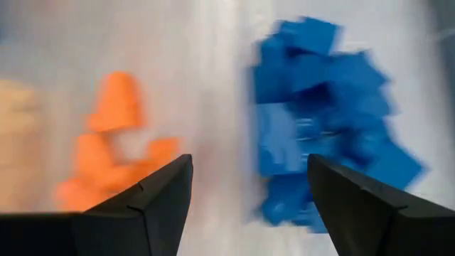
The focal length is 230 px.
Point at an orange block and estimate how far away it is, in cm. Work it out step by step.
Position in the image: (117, 114)
Edges: (109, 75), (116, 130)
Size in the image = sqrt((116 - 109)**2 + (130 - 75)**2) = 55 px
Actual size ~ 6.3 cm
Depth = focal length * actual size / size in the image = 230 * 6.3 / 55 = 26.3 cm
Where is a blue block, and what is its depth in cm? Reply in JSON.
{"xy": [394, 168], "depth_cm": 20.3}
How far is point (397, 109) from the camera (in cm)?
26.9
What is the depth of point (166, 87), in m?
0.294
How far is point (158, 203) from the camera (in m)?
0.069
